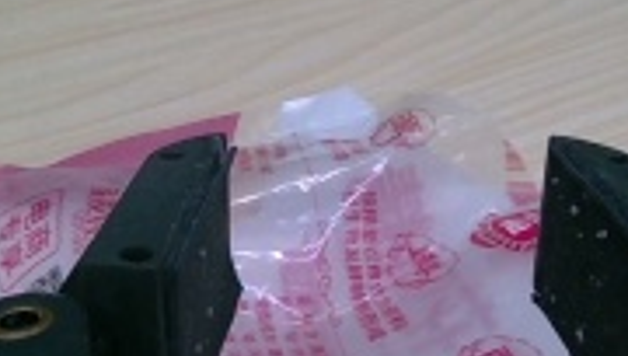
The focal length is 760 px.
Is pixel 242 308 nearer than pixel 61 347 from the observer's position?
No

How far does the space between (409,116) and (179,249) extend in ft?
0.476

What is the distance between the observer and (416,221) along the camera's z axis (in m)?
0.202

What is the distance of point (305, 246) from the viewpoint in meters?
0.193

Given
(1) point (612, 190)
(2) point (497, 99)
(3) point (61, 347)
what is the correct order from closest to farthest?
1. (3) point (61, 347)
2. (1) point (612, 190)
3. (2) point (497, 99)

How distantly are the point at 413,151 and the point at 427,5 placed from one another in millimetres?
146

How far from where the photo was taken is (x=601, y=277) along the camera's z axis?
91 mm

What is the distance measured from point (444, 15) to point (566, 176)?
243 mm

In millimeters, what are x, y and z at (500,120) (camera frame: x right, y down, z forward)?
(71, -22, 285)

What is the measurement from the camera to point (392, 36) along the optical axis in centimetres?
32.0

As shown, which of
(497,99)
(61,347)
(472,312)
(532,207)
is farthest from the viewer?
(497,99)

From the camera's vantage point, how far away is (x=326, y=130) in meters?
0.229

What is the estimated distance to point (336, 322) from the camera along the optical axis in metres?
0.186

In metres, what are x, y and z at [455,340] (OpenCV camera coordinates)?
(0.033, 0.038, 0.176)

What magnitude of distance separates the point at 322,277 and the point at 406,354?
2.9 cm

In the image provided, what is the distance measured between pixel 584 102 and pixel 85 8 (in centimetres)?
21.1

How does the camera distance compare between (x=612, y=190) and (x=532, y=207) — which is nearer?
(x=612, y=190)

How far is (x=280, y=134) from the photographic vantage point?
0.234 metres

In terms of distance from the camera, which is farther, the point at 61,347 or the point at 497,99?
the point at 497,99

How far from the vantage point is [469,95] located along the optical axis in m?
0.294

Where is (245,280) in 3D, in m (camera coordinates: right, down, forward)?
(-0.016, 0.025, 0.187)

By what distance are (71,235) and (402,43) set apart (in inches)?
6.84

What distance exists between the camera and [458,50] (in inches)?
12.38
